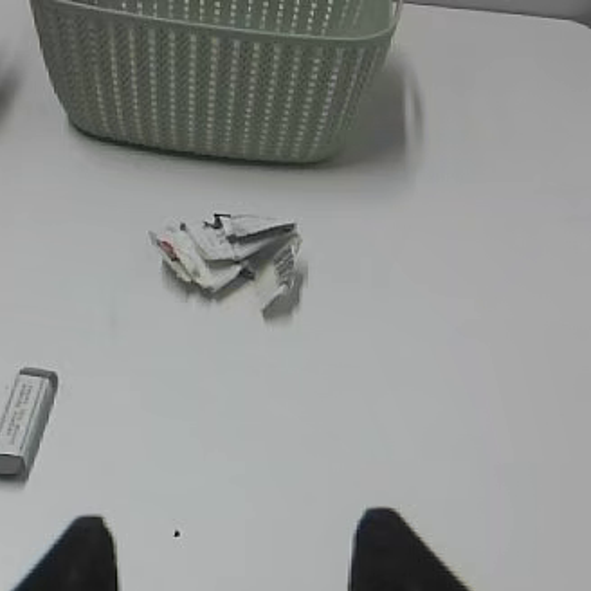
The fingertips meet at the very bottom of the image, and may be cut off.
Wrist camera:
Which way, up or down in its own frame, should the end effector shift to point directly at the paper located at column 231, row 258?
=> Down.
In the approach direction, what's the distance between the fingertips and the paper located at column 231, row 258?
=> 34.1 centimeters.
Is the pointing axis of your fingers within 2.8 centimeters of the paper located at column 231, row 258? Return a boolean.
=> False
